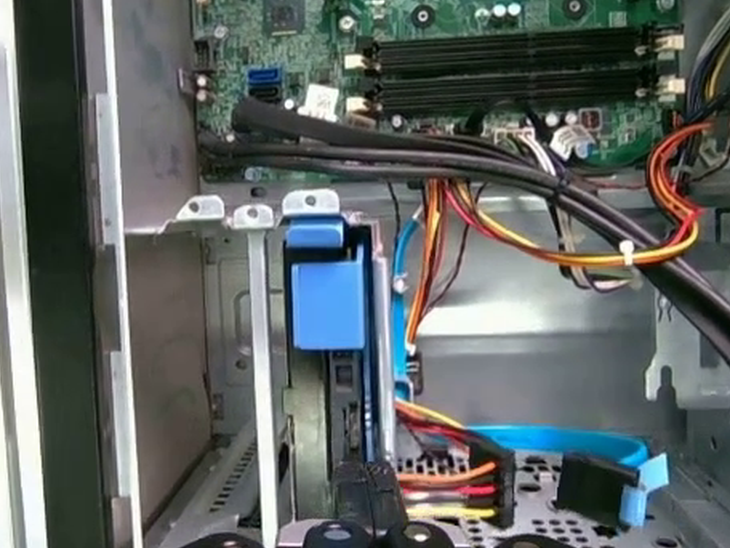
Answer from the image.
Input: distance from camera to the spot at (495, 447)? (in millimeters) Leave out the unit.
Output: 210
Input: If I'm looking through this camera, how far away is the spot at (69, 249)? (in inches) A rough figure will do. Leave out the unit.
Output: 7
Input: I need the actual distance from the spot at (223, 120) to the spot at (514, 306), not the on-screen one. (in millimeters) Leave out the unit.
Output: 184
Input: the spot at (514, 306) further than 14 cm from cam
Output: Yes
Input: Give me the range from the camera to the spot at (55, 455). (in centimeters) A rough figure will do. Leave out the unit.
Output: 18
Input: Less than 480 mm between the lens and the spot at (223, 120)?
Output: Yes
